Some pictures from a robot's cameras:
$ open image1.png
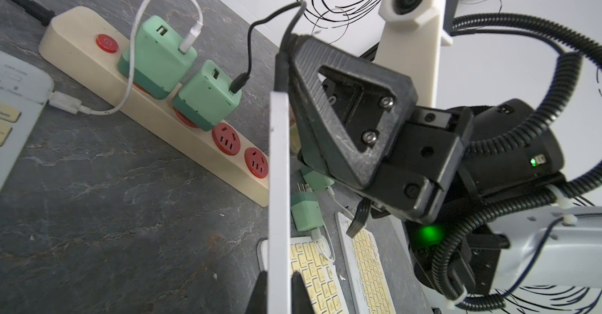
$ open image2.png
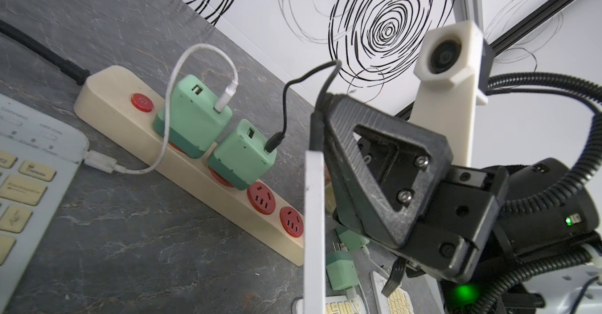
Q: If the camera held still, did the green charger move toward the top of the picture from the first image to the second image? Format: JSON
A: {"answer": "no"}
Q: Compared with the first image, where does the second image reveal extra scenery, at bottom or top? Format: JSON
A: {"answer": "top"}
